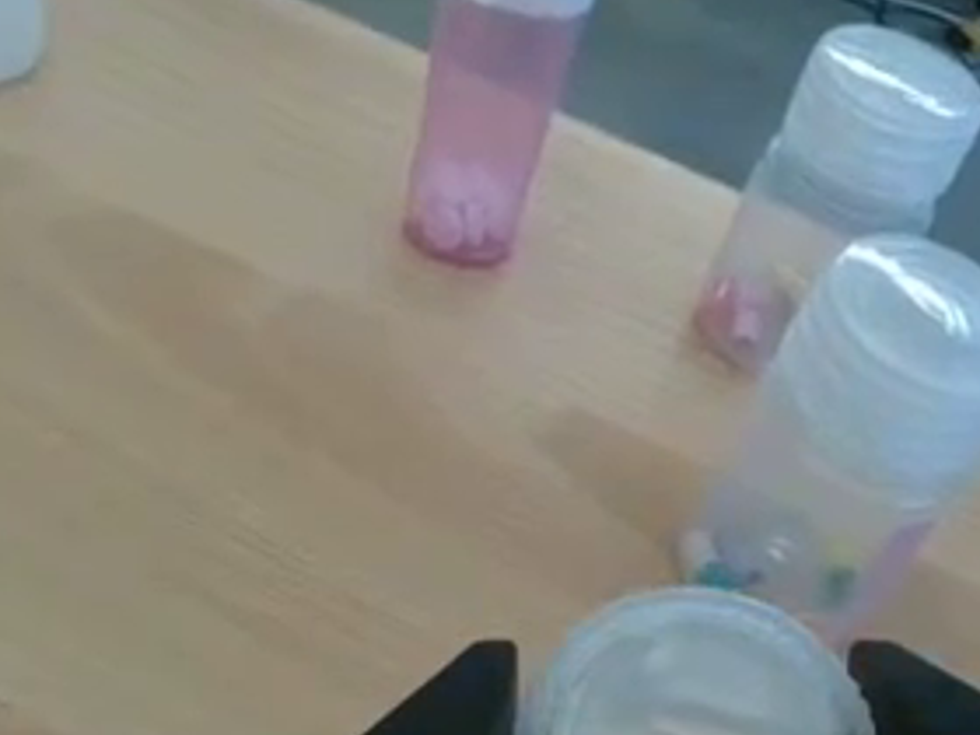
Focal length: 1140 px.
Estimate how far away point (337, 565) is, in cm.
17.3
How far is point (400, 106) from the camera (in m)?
0.255
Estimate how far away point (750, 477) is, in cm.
17.9
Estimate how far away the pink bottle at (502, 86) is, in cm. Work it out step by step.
Real span: about 2.4 cm
Opposite edges: (428, 68), (557, 100)
Apparent span = sqrt((557 - 428)^2 + (100 - 68)^2) = 133 px
Distance from the camera = focal length * real span / apparent span = 1140 * 2.4 / 133 = 20.6 cm
